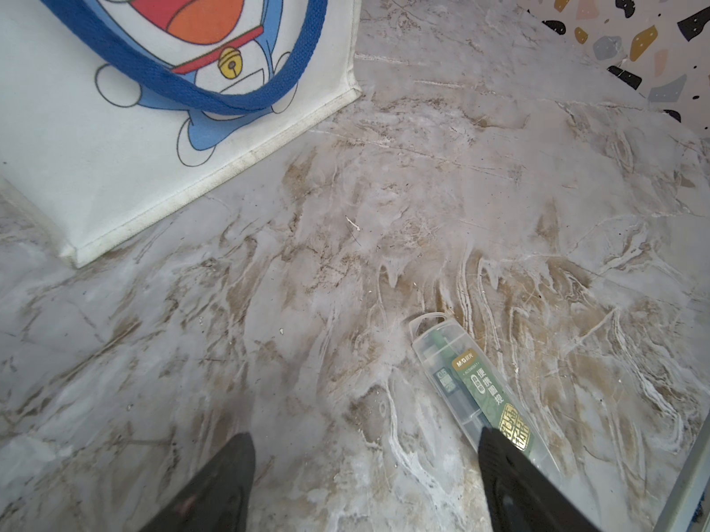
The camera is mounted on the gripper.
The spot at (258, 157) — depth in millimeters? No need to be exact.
297
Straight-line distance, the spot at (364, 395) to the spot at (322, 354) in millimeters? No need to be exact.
42
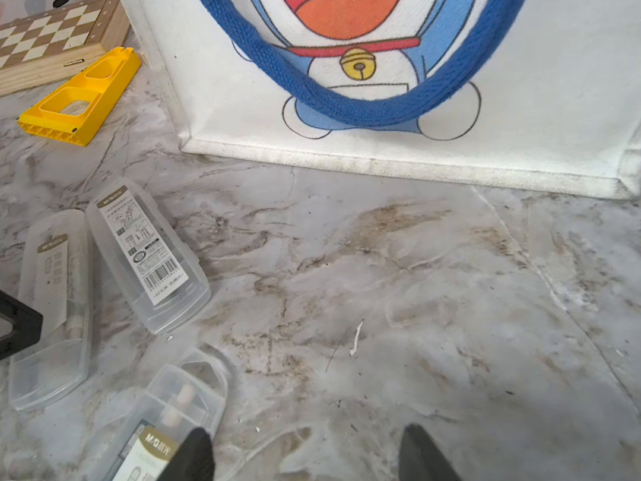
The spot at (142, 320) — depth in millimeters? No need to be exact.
238
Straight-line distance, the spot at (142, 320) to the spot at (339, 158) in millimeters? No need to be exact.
164
